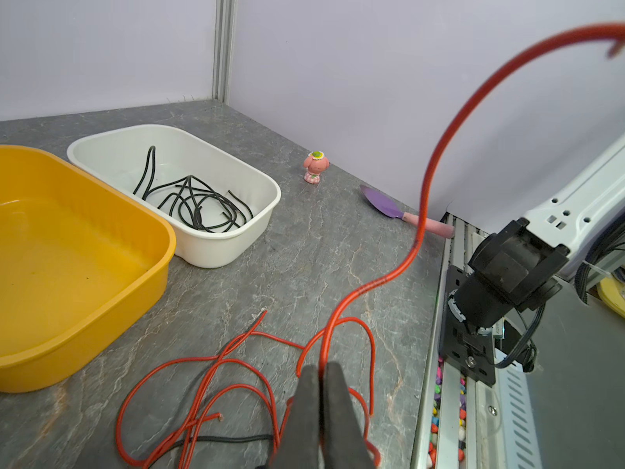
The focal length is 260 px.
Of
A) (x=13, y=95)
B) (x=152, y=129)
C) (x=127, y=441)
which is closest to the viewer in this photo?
(x=127, y=441)

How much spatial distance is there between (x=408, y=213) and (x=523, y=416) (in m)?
0.349

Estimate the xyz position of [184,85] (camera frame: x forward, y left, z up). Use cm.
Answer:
(70.1, 34.0, 37.2)

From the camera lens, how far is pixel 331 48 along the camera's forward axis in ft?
2.018

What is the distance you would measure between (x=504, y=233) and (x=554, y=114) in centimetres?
36.0

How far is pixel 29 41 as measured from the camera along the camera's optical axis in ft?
1.411

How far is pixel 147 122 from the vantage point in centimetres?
54.3

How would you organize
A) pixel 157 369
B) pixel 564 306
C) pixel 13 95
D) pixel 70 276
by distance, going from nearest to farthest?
pixel 157 369 → pixel 70 276 → pixel 13 95 → pixel 564 306

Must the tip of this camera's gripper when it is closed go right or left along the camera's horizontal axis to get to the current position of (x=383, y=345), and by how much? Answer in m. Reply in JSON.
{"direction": "right", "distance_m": 0.087}

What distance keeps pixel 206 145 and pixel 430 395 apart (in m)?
0.439

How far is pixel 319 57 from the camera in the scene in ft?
2.085

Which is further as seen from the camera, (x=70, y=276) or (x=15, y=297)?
(x=70, y=276)

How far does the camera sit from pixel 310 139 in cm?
73.1

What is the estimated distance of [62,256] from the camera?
0.282 m

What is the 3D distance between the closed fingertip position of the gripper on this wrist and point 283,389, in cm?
18.6

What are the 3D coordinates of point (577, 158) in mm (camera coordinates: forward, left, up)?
(511, -523, 140)

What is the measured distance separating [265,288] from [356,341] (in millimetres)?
126

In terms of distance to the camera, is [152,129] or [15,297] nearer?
[15,297]

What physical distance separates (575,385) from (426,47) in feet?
1.968

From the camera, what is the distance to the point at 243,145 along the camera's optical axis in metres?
0.598

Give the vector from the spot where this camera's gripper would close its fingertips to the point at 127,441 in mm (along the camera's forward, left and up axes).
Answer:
(105, 138, -94)

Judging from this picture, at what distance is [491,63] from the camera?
0.504m

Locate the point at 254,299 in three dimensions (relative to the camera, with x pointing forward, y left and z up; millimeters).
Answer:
(317, 69, -73)

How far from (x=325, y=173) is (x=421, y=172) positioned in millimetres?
239

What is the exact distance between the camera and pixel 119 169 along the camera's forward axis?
1.268ft

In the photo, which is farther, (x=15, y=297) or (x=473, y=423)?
(x=473, y=423)

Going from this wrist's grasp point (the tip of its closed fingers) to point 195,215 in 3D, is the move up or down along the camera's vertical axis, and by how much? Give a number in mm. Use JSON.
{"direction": "up", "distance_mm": 75}
